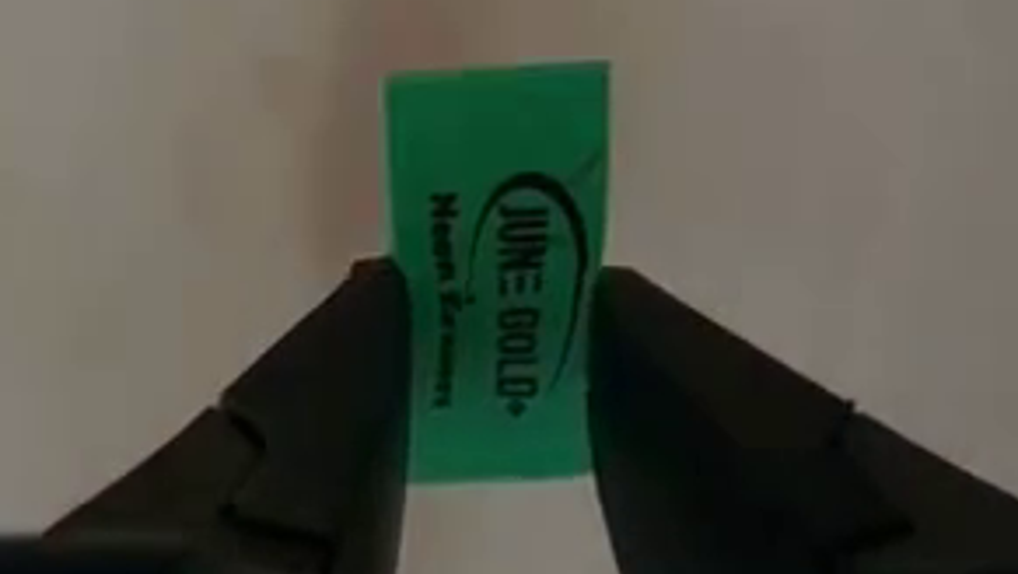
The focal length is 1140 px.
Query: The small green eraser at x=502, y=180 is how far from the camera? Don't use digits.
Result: Ten centimetres
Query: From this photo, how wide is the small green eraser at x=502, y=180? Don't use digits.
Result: Two centimetres
